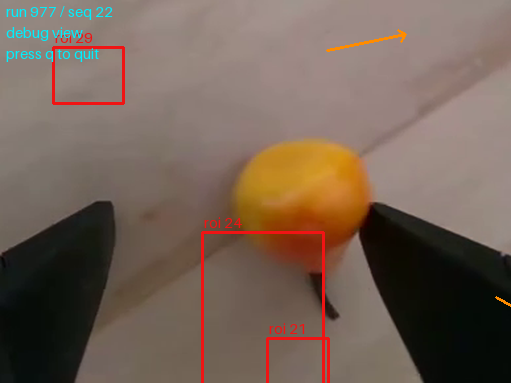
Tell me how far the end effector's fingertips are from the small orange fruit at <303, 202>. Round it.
2 centimetres
